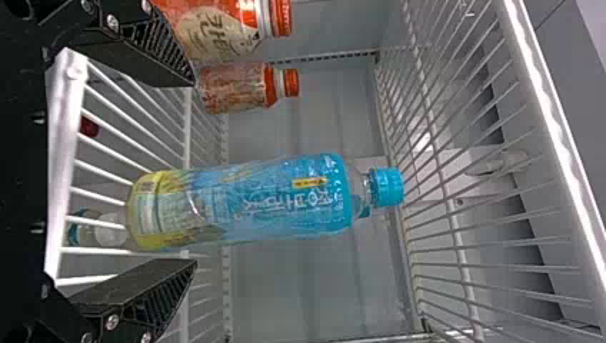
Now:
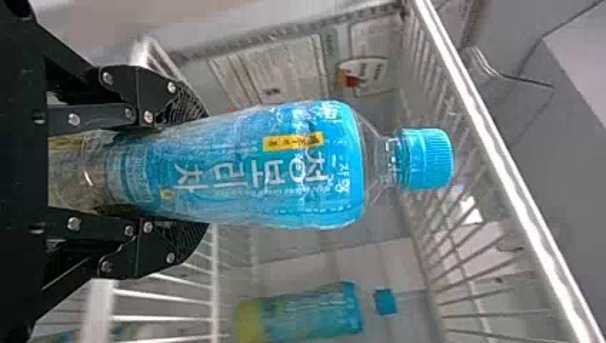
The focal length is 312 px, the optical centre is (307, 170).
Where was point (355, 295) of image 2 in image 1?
hidden
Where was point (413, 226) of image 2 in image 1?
[390, 145]
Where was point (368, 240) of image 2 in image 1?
[342, 157]
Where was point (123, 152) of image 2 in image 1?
moved
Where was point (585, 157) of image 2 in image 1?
[567, 83]
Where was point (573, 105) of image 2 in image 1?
[571, 27]
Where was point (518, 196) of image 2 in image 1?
[534, 67]
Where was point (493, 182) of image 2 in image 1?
[510, 54]
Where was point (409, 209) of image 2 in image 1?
[388, 128]
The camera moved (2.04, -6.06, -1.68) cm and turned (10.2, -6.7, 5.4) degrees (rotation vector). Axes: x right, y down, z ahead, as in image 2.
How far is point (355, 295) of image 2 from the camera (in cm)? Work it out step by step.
In image 1: hidden, so can't triangulate
Depth ≈ 38.5 cm
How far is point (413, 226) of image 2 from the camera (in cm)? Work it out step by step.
In image 1: (390, 145)
Lens distortion: small
Without the rotation = (390, 145) rotated by (-10.2, 6.7, -5.4) degrees = (430, 191)
Shift in y = 191 - 226 = -35 px
Pixels from centre = 191 - 170 = 21 px
Depth = (focal length * move down - pixels from centre * move ahead) / shift = (312 * (-6.06) - 21 * (-1.68)) / (-35) = (-1890.72 - (-35.28)) / (-35) = -1855.44 / (-35) = 53.0 cm
